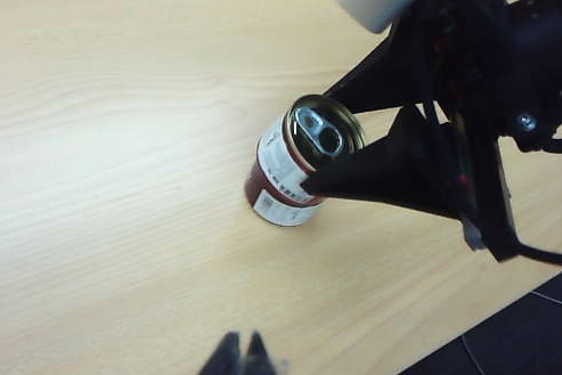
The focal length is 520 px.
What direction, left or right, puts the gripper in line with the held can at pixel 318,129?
Right, judging by the image.
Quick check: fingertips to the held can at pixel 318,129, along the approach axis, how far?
About 8.0 inches along the axis.
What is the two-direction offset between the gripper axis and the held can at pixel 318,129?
Move the gripper 0.9 inches right and 2.3 inches down.
